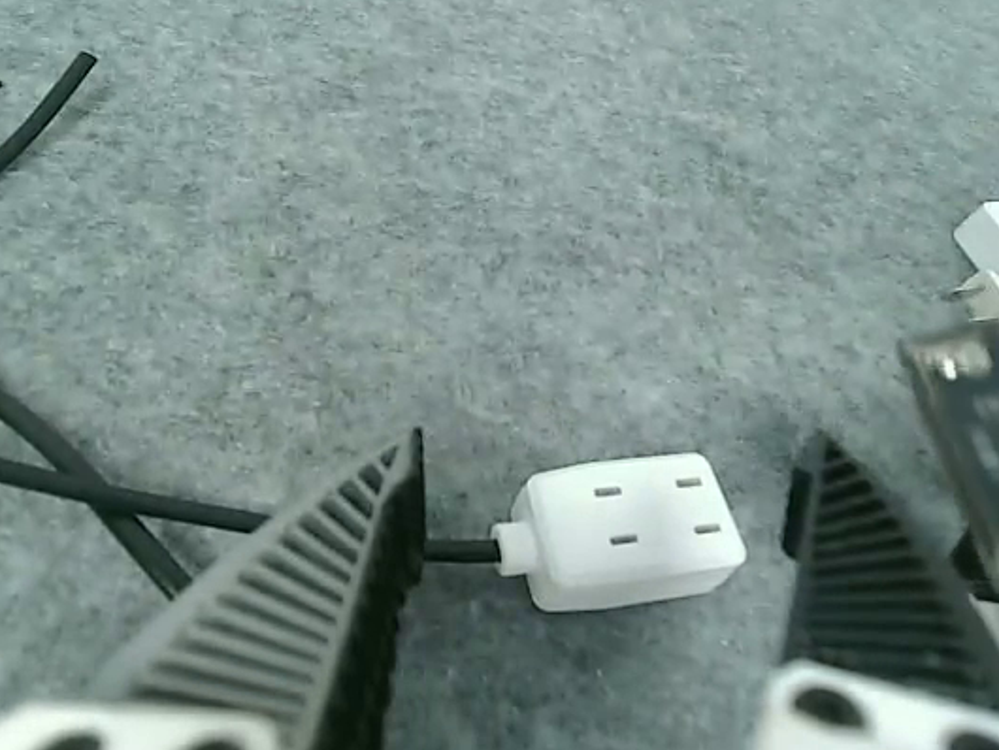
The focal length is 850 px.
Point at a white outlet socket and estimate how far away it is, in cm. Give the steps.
Location: (624, 530)
Endpoints: (499, 552), (730, 515)
Apparent size = sqrt((730 - 499)^2 + (552 - 515)^2) = 234 px
True size ≈ 5.5 cm
Depth = focal length * true size / apparent size = 850 * 5.5 / 234 = 20.0 cm
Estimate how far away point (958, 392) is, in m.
0.126
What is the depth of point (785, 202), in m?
0.316
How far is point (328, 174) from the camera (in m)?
0.262
